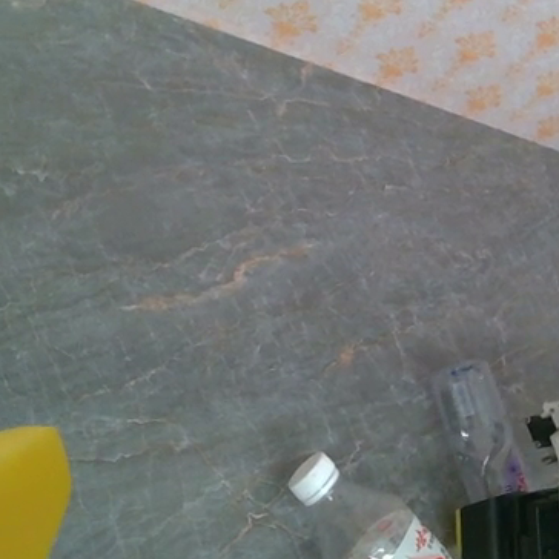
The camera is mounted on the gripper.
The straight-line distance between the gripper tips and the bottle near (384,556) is 0.332 meters.
